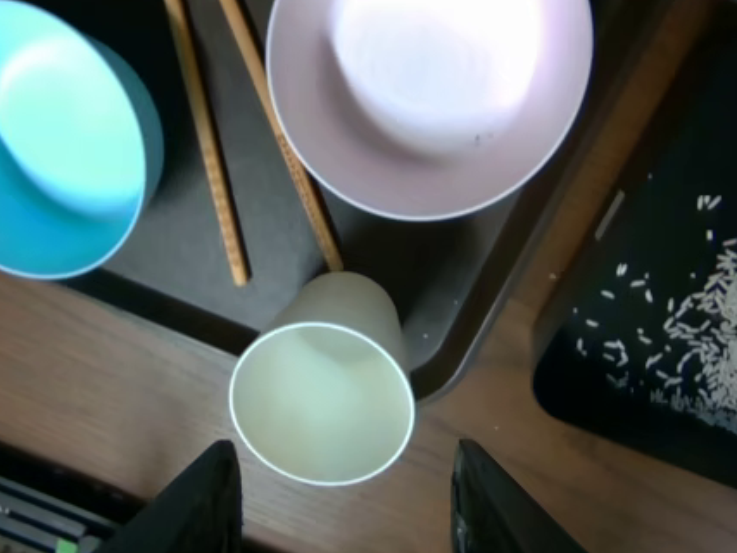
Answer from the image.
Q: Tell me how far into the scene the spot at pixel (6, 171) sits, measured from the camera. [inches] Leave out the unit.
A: 11.0
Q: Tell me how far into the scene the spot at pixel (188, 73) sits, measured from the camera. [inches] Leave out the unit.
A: 10.1
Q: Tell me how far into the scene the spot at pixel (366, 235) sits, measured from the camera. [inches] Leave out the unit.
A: 11.1
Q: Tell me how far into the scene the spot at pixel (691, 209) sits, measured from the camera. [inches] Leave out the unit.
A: 10.5
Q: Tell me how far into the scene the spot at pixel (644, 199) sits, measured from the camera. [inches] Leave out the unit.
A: 10.5
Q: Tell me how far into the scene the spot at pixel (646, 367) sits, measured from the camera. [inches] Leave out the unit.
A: 11.6
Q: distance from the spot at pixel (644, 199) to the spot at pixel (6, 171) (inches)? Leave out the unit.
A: 12.5
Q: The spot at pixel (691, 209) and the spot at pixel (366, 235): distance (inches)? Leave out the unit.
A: 5.9
